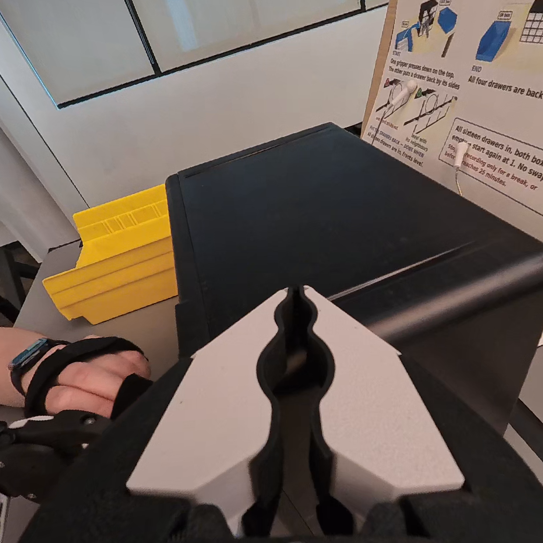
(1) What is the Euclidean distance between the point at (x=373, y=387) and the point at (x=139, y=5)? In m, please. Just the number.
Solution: 3.07
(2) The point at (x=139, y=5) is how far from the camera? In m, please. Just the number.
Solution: 2.54
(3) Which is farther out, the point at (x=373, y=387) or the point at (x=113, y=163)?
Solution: point at (x=113, y=163)
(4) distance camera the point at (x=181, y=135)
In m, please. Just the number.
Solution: 2.86
